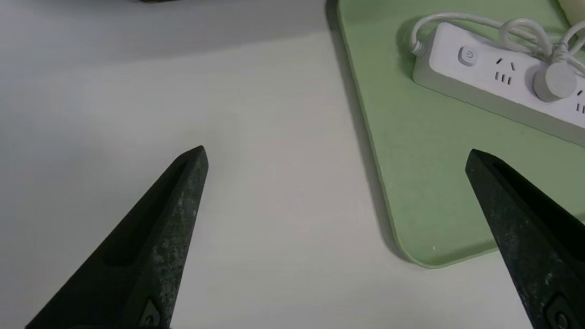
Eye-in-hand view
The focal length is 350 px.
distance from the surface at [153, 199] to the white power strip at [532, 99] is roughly 32 cm
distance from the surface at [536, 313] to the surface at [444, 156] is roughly 24 cm
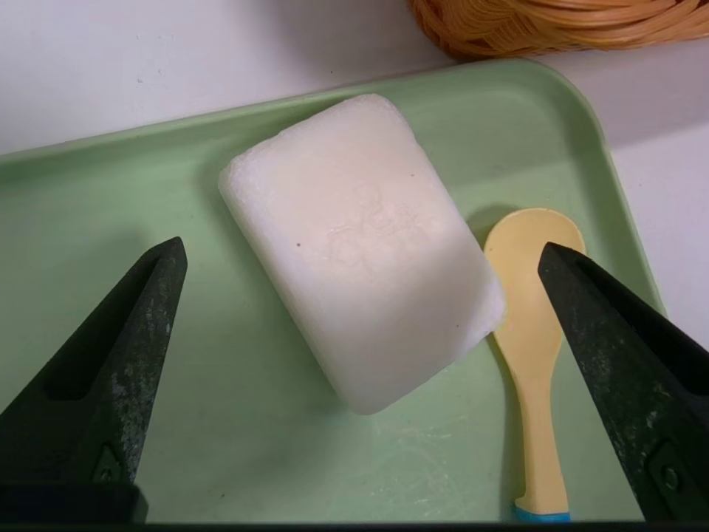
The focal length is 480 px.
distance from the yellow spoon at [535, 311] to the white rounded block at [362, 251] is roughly 7 cm
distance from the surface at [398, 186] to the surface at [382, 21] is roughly 8 cm
